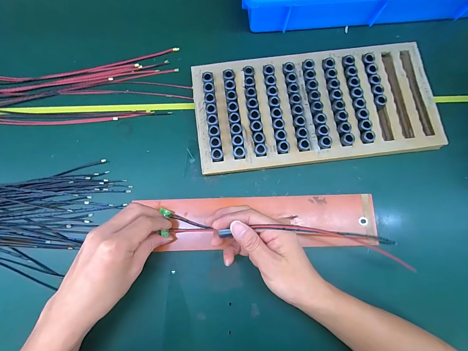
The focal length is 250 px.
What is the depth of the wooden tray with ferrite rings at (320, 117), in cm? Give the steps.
Edge pixels: (196, 120), (432, 94)
True size: about 36.8 cm
Apparent size = sqrt((432 - 196)^2 + (120 - 94)^2) = 237 px
Distance from the camera = focal length * true size / apparent size = 250 * 36.8 / 237 = 38.8 cm
